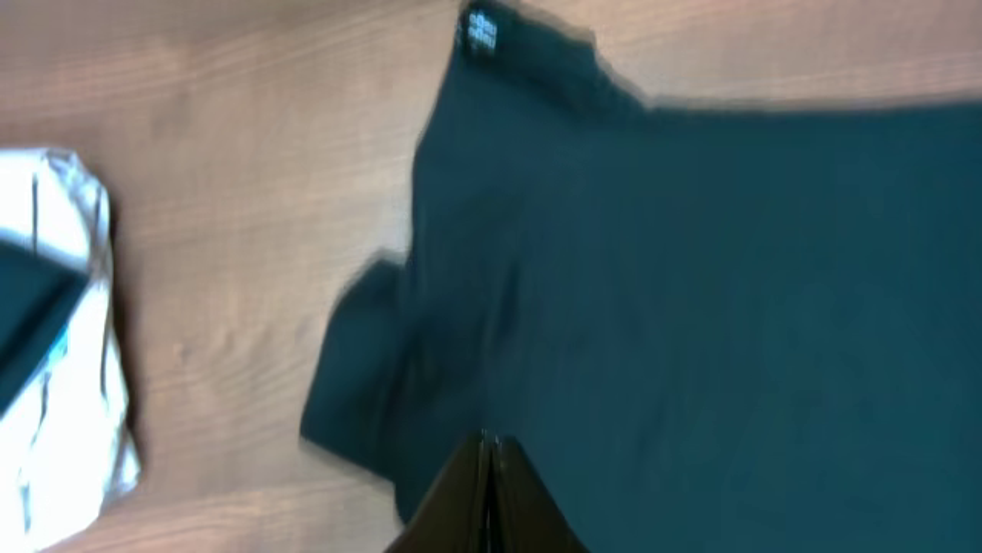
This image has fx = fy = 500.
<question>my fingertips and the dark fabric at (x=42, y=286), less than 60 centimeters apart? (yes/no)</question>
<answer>yes</answer>
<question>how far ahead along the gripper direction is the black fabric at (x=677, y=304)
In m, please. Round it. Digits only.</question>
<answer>0.28</answer>
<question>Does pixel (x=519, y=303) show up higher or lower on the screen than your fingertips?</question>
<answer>higher</answer>
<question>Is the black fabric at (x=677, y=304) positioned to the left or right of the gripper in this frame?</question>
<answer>right</answer>
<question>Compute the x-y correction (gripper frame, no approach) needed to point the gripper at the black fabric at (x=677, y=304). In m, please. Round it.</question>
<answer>right by 0.15 / down by 0.12</answer>
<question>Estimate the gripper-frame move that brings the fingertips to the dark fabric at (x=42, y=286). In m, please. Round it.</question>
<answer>left by 0.27 / down by 0.06 / forward by 0.19</answer>
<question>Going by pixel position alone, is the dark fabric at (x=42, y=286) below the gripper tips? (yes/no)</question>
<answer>no</answer>
